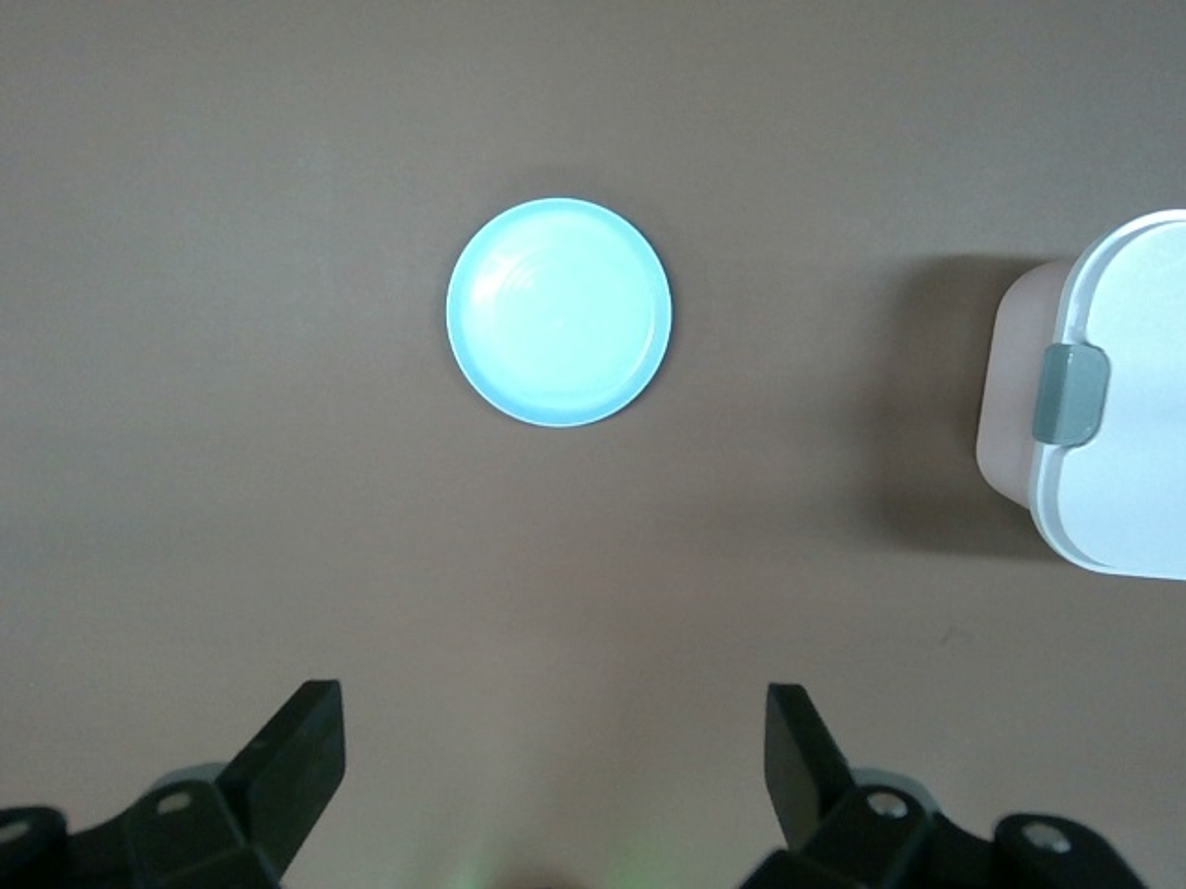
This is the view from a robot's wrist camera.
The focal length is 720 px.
Suppose the photo fades out column by column, beginning on the left. Is the box at (1112,447) gone before the middle of the picture?
no
Does moving the box at (1112,447) to the image centre require increasing its x-coordinate?
no
